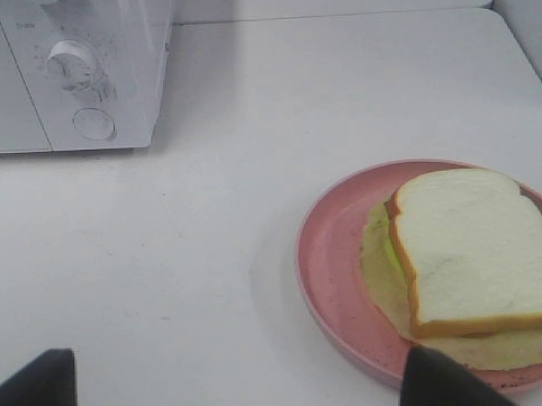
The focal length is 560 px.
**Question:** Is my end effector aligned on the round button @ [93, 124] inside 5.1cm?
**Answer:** No.

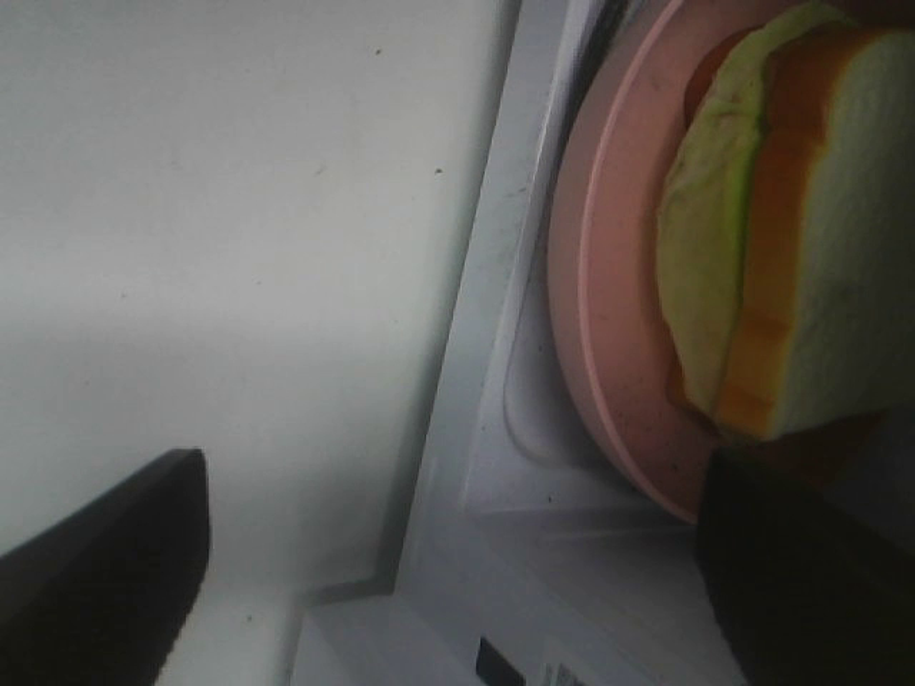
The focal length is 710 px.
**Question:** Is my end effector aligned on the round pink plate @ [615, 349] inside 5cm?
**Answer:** No.

